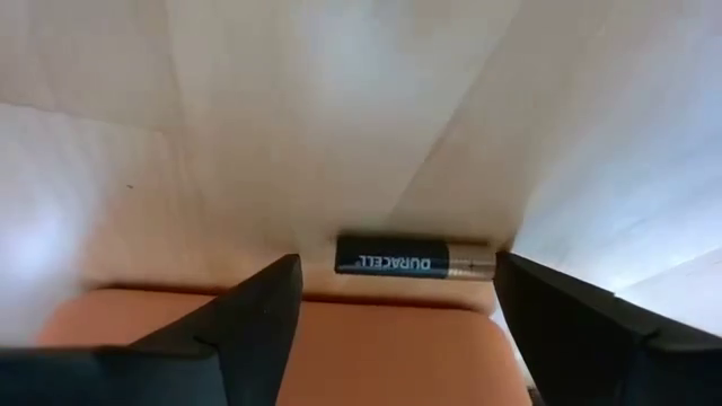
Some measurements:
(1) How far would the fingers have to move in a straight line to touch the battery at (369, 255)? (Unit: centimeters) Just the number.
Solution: 1.3
